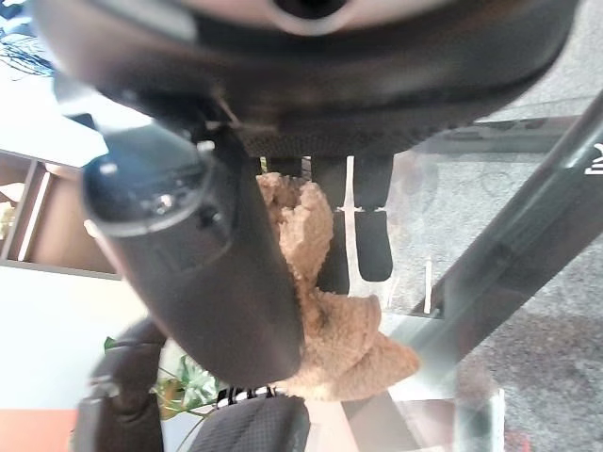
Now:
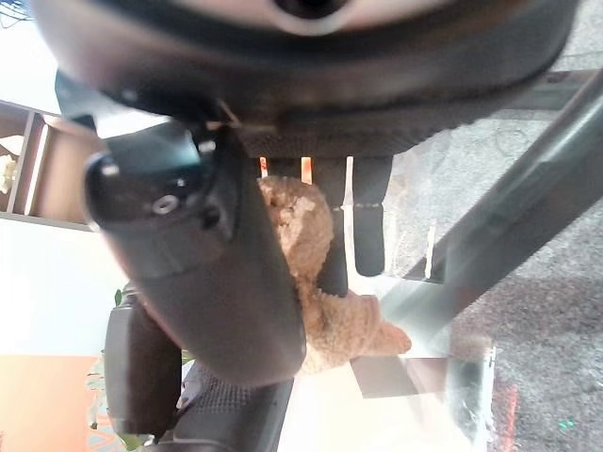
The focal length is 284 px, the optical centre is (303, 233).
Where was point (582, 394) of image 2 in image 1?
[594, 442]
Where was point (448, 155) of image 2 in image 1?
[436, 196]
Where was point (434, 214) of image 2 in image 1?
[428, 252]
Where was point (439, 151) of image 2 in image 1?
[428, 191]
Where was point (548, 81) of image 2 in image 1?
[526, 127]
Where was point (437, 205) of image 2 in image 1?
[430, 244]
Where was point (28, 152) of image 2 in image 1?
[28, 198]
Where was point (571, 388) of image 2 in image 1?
[581, 436]
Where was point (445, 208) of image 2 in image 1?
[438, 247]
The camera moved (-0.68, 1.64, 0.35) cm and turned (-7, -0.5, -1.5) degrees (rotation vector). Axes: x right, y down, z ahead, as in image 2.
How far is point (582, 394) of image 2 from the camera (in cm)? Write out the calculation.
Same point in image 1: (594, 442)
Lens distortion: too large to triangulate
Depth ≈ 37.9 cm
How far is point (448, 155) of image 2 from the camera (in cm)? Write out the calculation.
Same point in image 1: (436, 196)
Lens distortion: small
Without the rotation = (436, 196) rotated by (7, 0.5, 1.5) degrees = (444, 163)
Disparity in y = 163 − 155 = 8 px, too small to triangulate
Depth ≈ 69.9 cm
